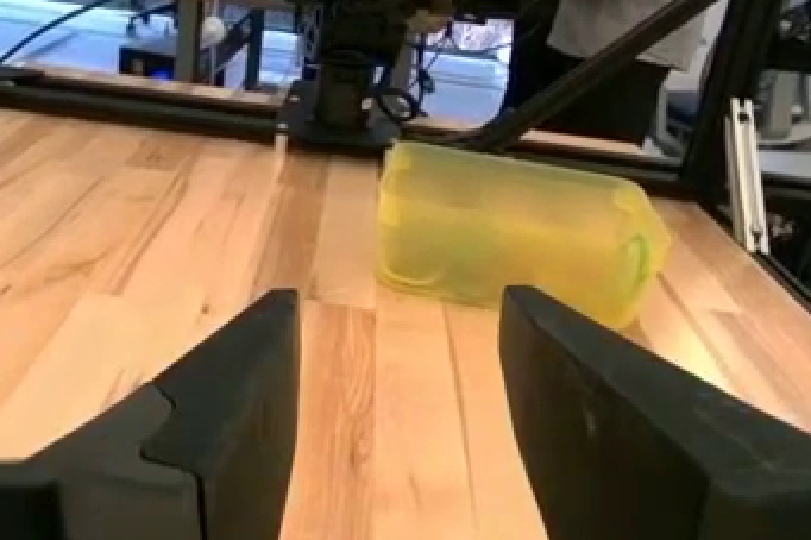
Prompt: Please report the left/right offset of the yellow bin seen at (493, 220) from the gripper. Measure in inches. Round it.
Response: Right 3 in

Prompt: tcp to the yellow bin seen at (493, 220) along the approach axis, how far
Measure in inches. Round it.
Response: Approx. 14 in

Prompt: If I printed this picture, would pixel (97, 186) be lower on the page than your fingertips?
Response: No

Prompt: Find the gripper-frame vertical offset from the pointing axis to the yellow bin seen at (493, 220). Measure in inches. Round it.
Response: Down 5 in

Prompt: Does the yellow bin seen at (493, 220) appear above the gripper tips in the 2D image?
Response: Yes

